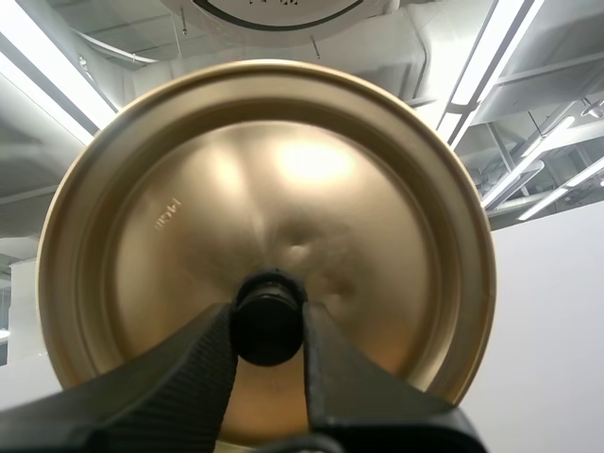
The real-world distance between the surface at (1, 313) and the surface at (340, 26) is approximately 5.6 metres.
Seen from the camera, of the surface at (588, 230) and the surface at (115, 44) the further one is the surface at (115, 44).
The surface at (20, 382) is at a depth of 0.5 metres.
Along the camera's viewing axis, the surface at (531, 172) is 4.5 metres out.
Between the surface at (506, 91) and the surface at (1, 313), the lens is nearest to the surface at (506, 91).
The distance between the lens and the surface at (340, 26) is 1.5 metres.
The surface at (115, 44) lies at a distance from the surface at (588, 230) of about 2.7 metres.
